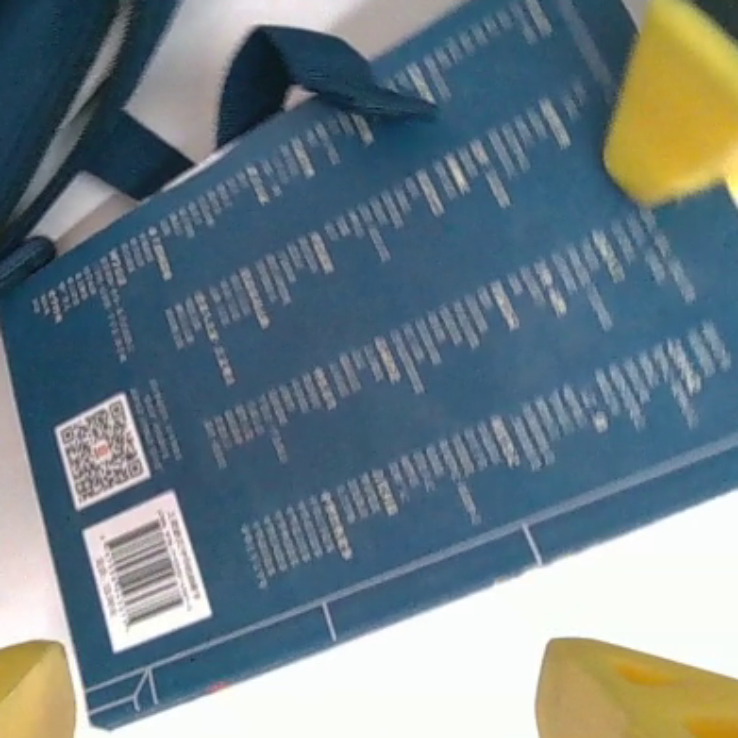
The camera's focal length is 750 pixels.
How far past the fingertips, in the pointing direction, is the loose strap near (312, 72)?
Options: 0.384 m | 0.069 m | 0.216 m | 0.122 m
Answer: 0.122 m
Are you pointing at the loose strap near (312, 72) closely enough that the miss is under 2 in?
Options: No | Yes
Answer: No
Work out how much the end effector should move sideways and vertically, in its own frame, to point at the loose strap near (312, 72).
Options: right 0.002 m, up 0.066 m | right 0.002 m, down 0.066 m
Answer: right 0.002 m, up 0.066 m
